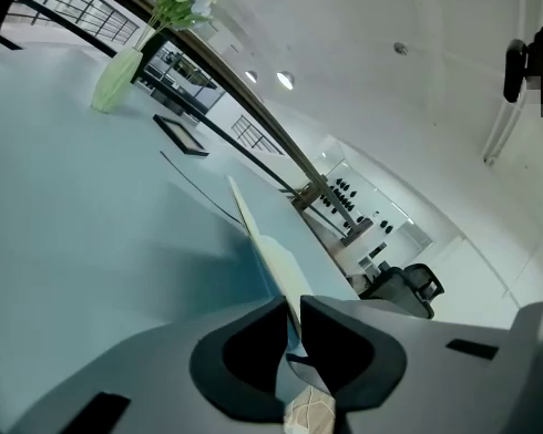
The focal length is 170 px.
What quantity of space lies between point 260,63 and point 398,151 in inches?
195.38

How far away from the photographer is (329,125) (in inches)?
132.94

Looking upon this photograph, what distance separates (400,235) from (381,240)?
0.752 meters

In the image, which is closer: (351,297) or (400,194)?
(351,297)

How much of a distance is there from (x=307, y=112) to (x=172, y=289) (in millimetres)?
4784

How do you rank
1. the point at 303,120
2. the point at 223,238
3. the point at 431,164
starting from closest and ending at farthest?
the point at 223,238, the point at 431,164, the point at 303,120

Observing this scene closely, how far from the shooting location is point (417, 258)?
3.081 m

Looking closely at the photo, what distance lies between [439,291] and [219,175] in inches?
55.57

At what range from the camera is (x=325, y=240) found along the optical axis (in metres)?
1.100

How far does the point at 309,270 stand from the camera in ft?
1.474

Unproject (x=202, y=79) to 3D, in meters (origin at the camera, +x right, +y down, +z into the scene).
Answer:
(-2.753, -5.169, 5.144)

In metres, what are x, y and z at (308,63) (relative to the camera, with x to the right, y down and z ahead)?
(0.820, -3.881, 3.270)

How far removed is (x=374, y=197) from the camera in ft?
13.267

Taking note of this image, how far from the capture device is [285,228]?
22.23 inches

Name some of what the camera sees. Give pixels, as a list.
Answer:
- leaf [263, 246]

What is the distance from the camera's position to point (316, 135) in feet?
12.812

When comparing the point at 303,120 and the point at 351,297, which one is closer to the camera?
the point at 351,297

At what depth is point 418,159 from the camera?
205.0 cm
